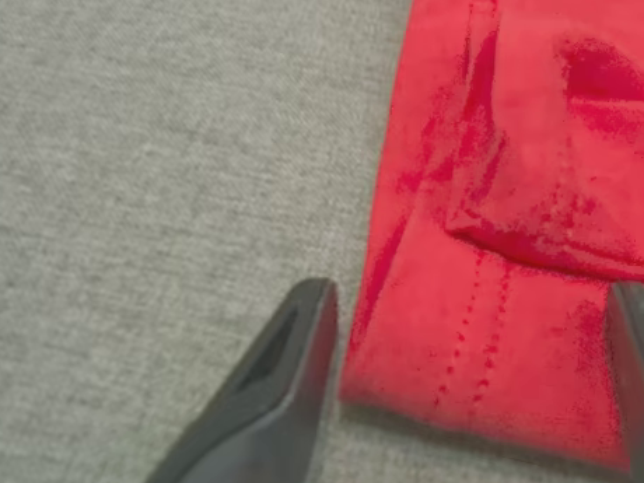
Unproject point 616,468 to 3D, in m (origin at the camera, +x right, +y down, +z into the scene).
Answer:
(0.044, 0.034, 0.095)

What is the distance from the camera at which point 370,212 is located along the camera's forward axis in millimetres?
125

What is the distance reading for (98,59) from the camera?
0.15 m

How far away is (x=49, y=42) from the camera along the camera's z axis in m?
0.15

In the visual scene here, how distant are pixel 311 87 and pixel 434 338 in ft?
0.22

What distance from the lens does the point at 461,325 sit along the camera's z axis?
0.331ft

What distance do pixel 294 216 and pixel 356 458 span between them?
45 millimetres

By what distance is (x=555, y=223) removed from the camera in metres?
0.10

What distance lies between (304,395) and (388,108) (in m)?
0.07

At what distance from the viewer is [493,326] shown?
0.10 metres

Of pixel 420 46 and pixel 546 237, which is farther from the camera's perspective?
pixel 420 46

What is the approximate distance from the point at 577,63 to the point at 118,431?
0.10 m

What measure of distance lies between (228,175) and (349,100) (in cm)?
3.1

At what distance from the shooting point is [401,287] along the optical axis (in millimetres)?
104

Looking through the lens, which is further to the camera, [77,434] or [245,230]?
[245,230]

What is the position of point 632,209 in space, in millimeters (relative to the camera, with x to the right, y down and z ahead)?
(53, -6, 110)

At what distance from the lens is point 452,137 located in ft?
0.40

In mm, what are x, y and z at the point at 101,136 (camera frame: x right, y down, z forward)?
(-40, -20, 137)

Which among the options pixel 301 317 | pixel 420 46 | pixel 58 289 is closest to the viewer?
pixel 301 317

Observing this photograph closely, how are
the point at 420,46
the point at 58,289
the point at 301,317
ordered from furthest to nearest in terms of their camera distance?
the point at 420,46 > the point at 58,289 > the point at 301,317

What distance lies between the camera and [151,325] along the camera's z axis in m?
0.11

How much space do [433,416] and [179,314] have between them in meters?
0.04

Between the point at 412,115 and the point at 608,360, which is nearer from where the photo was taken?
the point at 608,360
